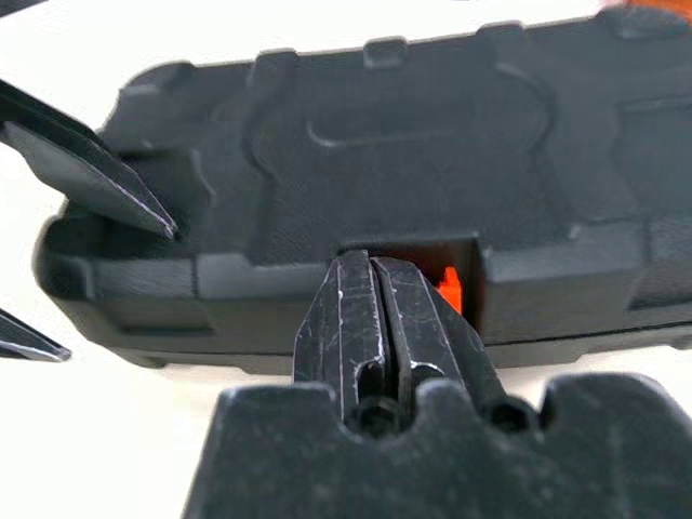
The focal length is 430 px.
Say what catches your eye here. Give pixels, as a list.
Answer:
- small orange latch (452, 290)

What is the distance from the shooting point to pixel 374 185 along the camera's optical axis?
0.415 ft

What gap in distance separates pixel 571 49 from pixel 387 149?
0.287ft

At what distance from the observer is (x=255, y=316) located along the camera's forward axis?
0.120 meters

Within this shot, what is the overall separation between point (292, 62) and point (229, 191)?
0.252ft

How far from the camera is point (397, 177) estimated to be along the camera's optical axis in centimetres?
12.7

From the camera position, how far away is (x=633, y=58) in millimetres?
152

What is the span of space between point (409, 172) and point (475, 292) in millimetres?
41

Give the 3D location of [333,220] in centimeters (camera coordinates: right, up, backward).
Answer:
(-0.2, 1.1, -11.9)

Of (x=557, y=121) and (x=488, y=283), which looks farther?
(x=557, y=121)

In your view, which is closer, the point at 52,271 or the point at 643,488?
the point at 643,488

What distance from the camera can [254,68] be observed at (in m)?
0.179

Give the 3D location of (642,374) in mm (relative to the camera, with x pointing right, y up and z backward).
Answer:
(102, -40, -143)

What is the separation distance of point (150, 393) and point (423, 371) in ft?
0.424

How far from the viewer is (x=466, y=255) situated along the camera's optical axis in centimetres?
11.3

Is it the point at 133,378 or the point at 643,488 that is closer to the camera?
the point at 643,488

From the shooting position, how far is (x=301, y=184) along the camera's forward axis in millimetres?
131

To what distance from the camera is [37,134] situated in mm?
121
